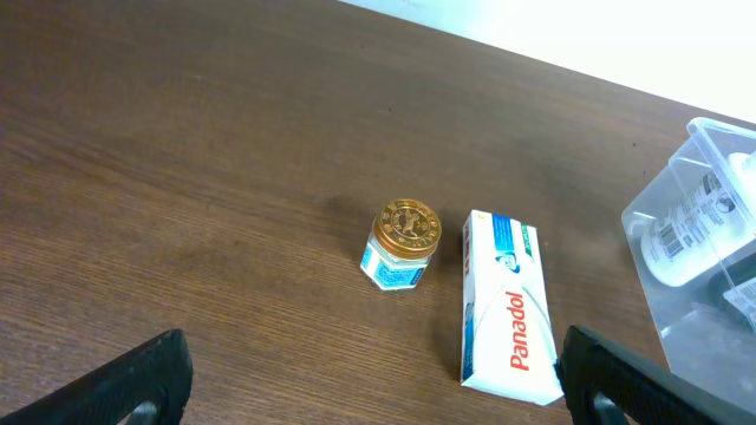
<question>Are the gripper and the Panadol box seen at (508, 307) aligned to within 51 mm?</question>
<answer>no</answer>
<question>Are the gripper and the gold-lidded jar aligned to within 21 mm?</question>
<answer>no</answer>
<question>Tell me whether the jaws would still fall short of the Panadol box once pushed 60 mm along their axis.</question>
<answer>yes</answer>
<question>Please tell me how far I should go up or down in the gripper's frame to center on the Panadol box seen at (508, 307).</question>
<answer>80 mm down</answer>
